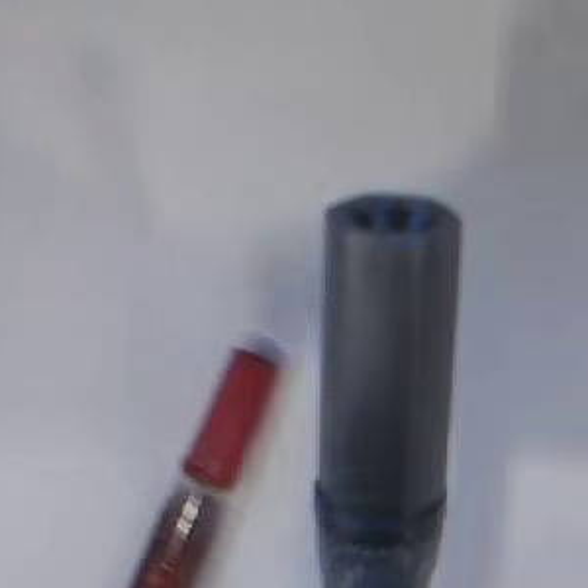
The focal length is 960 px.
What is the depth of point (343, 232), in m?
0.083
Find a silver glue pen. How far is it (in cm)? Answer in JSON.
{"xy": [387, 416], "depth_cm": 8.9}
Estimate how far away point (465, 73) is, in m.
0.224
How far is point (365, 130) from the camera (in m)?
0.230
